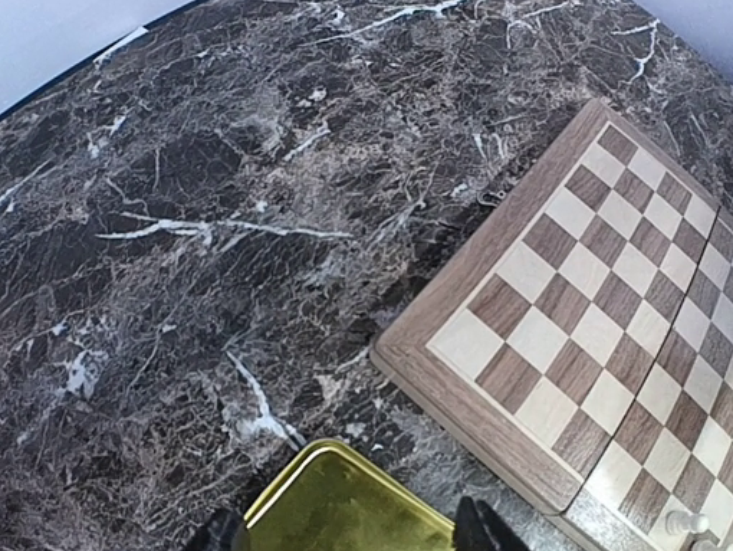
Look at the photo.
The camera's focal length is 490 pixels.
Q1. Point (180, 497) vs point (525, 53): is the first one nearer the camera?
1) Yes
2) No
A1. 1

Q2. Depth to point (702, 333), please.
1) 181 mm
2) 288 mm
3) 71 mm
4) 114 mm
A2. 2

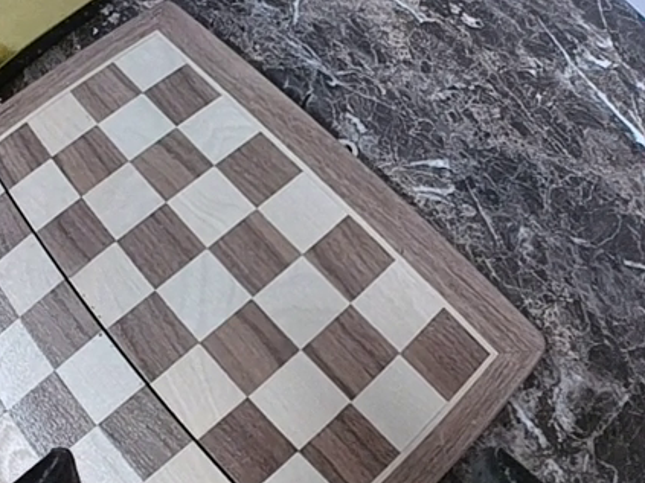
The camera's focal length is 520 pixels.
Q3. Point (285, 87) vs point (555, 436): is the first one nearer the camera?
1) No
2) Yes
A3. 1

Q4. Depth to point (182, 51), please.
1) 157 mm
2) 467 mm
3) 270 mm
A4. 3

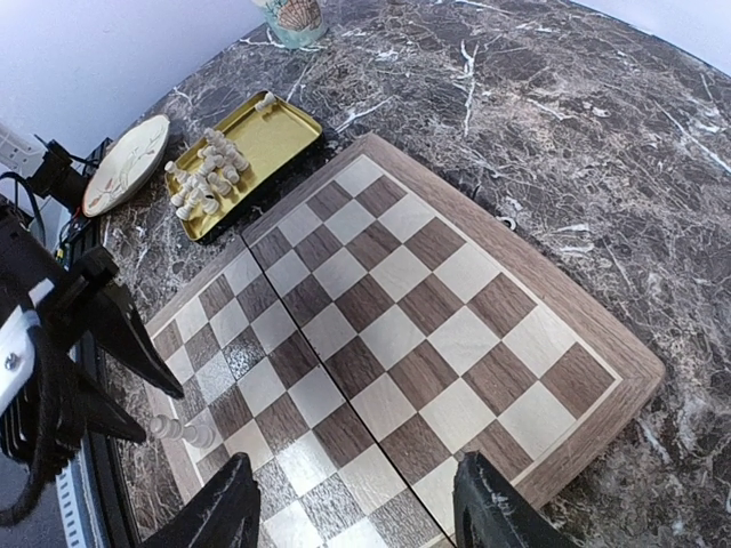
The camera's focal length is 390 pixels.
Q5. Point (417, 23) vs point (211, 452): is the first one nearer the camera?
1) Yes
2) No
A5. 2

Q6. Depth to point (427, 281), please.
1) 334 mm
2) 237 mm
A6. 2

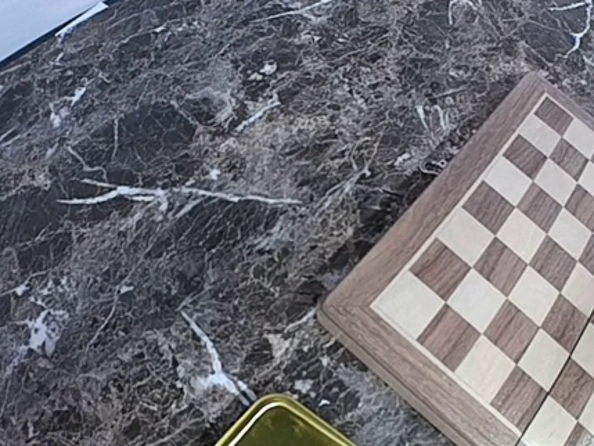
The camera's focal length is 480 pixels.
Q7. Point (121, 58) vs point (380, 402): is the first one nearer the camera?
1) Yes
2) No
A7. 2

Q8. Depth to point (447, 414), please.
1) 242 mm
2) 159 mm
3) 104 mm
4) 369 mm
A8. 1

